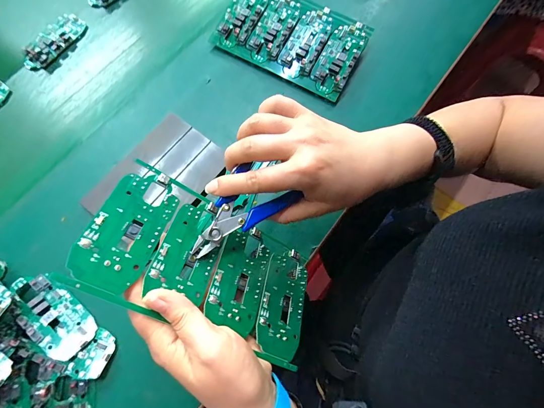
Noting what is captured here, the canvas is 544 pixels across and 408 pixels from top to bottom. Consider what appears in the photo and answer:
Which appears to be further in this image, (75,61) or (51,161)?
(75,61)

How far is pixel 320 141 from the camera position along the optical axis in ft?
0.72

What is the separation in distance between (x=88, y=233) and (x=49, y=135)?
0.24 meters

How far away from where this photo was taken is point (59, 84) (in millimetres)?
381

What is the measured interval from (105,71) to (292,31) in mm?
256

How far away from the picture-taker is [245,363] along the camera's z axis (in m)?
0.19

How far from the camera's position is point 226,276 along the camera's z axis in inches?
9.51

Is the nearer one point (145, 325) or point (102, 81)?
point (145, 325)

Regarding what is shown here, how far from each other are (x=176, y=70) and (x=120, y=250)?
0.28m

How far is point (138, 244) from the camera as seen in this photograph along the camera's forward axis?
0.21 meters

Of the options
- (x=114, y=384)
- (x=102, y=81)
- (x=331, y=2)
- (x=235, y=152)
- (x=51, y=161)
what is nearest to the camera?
(x=235, y=152)

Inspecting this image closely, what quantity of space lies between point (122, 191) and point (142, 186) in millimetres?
16

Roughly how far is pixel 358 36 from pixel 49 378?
0.52 m

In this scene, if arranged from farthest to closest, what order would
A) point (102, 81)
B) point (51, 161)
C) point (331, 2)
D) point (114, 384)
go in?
1. point (331, 2)
2. point (102, 81)
3. point (51, 161)
4. point (114, 384)

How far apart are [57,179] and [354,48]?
15.87 inches

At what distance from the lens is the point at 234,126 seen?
1.194ft

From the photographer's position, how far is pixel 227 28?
1.262 ft

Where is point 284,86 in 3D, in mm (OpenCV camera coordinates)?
(17, -153, 379)

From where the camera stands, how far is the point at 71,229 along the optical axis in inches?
12.46

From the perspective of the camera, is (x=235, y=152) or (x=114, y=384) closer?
(x=235, y=152)

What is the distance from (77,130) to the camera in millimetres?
357

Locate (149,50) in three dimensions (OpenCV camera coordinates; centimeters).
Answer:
(-17.1, -21.4, 40.4)

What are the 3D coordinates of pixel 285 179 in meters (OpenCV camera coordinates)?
(0.010, -0.018, 0.214)
